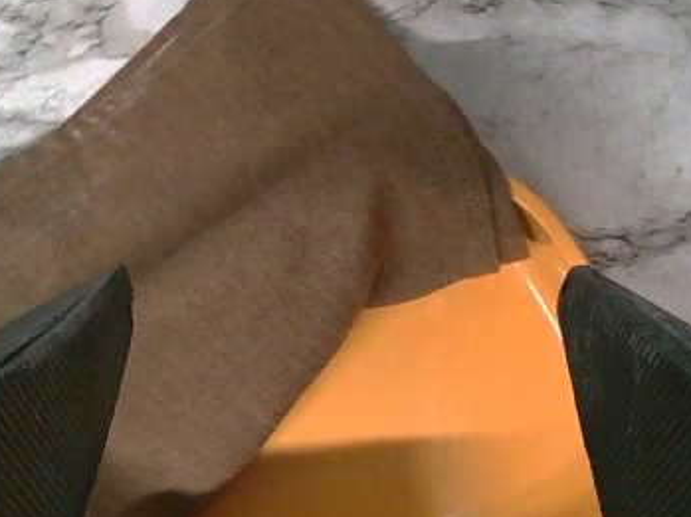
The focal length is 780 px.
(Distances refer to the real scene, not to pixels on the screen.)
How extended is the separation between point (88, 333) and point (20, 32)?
28.9 cm

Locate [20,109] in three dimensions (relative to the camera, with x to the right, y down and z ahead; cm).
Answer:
(-15.3, -7.0, 36.4)

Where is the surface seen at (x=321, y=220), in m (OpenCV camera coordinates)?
(-0.008, -0.013, 0.258)

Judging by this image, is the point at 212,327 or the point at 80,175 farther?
the point at 80,175

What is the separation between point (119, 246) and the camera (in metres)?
0.344

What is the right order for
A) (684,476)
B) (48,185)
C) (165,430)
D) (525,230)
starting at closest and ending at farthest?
(684,476), (525,230), (165,430), (48,185)

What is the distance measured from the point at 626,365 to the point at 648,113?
0.730ft

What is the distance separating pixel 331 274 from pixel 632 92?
0.147m

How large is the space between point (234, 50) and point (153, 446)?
0.552ft

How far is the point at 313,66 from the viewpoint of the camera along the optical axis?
1.088ft

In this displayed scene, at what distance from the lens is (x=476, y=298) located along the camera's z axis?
1.038ft

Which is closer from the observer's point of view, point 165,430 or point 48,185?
point 165,430

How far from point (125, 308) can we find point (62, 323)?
0.032 meters

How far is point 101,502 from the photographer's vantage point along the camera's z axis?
11.85 inches

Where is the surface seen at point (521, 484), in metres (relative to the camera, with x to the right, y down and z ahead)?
(0.069, 0.088, 0.312)

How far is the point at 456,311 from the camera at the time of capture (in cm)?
31.8

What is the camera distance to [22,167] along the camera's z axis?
34.1cm

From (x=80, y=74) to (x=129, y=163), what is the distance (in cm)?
5.2

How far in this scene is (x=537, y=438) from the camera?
310mm

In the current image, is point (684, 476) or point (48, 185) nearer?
point (684, 476)

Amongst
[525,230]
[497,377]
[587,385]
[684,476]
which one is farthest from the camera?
[497,377]

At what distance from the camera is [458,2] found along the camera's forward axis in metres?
0.323

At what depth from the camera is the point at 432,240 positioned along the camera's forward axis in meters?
0.266
